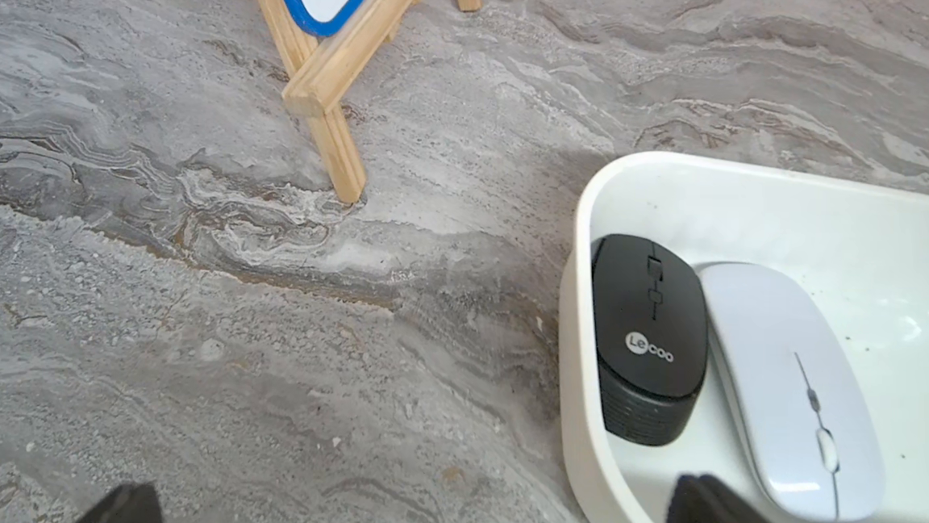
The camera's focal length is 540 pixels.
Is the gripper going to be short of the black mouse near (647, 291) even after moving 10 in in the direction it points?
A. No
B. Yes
A
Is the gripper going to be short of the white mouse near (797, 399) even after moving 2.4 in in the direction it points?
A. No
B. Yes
B
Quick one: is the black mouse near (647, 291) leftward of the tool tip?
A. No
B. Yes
A
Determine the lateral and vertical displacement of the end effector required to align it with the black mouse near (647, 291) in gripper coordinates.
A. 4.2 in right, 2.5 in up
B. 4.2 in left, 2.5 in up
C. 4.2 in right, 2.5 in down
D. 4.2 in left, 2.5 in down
C
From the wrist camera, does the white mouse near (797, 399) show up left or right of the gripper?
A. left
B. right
B
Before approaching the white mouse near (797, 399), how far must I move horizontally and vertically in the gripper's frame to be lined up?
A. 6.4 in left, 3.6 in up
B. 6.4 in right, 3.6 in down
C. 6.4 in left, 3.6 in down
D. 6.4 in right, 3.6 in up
B
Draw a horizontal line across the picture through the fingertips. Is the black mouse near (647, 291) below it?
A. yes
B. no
B
